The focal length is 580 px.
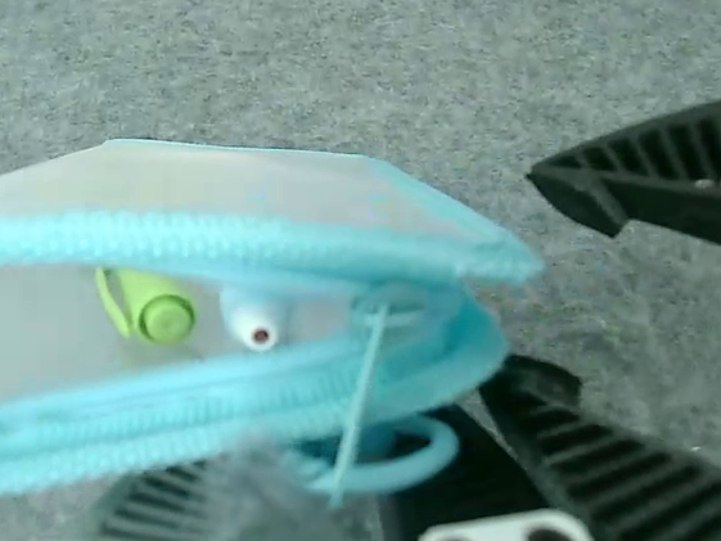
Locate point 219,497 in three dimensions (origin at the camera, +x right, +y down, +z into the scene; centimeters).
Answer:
(-2.1, 3.4, 8.7)

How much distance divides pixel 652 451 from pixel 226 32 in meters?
0.288

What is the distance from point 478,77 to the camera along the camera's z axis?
11.17 inches

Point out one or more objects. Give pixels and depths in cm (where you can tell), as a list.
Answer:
- green pen [148,311]
- white pen [255,325]
- grey bench [348,52]: 29.4 cm
- translucent pouch [246,193]

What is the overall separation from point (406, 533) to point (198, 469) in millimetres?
34

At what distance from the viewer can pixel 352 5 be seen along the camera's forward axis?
1.010 ft

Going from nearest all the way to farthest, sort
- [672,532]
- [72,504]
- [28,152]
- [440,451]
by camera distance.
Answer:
1. [672,532]
2. [440,451]
3. [72,504]
4. [28,152]

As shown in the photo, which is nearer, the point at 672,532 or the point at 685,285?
the point at 672,532

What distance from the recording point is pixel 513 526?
0.075 meters

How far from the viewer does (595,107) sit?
273 mm

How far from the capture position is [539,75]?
28.3 centimetres

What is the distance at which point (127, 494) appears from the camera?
0.284 ft

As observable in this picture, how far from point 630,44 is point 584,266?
131 millimetres

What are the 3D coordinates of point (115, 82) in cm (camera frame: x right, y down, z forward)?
(-11.8, -9.0, 28.6)

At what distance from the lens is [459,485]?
0.089 meters

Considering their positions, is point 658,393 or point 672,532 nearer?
point 672,532

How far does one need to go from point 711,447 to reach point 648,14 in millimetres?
218

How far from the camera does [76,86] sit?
0.286 metres
